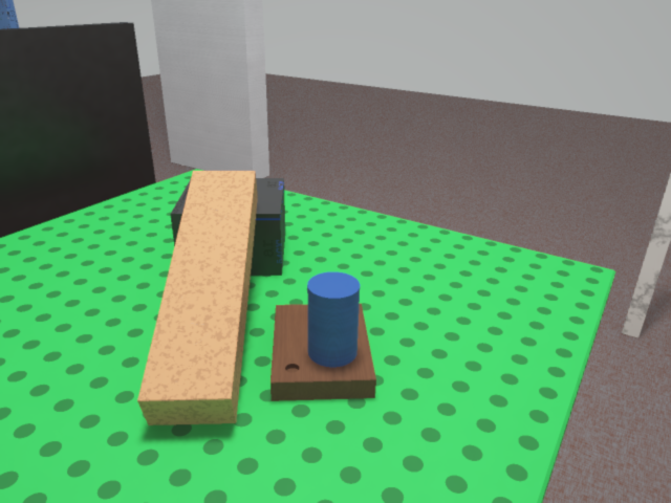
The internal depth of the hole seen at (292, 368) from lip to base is 4 millimeters.
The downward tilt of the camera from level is 27 deg.
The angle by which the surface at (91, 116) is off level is 90 deg.
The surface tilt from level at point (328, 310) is 90 deg.
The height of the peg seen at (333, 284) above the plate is 55 millimeters.
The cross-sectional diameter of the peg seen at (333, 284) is 35 millimeters.
